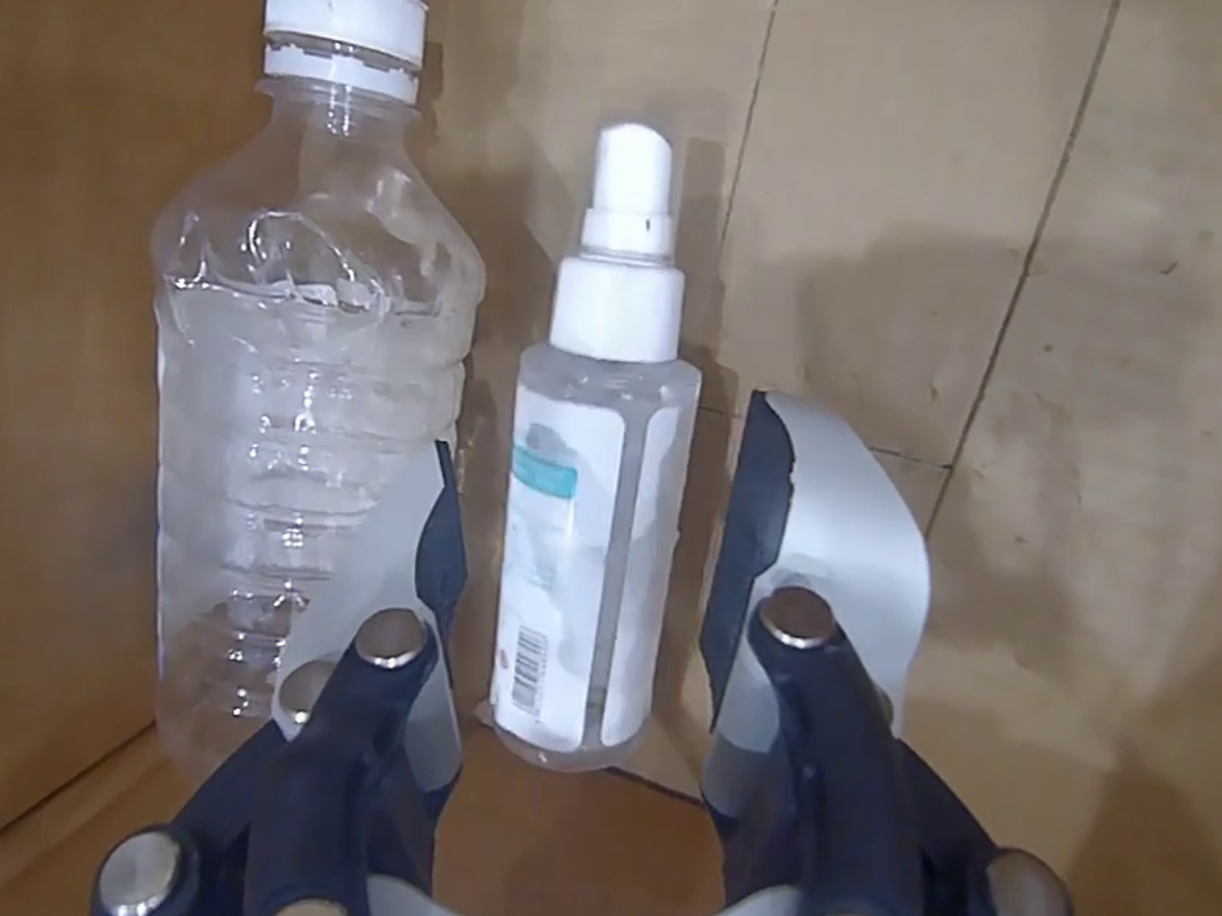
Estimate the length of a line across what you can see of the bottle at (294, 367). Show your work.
Actual size ~ 6.0 cm
Edge pixels: (158, 369), (461, 366)
Size in the image = sqrt((461 - 158)**2 + (369 - 366)**2) = 303 px
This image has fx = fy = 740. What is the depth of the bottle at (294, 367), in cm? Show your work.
Distance = focal length * actual size / size in the image = 740 * 6.0 / 303 = 14.7 cm
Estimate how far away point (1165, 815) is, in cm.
16.2
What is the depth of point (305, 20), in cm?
12.8
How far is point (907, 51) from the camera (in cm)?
14.1
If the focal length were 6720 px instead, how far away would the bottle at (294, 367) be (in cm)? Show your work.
Distance = focal length * actual size / size in the image = 6720 * 6.0 / 303 = 133.1 cm
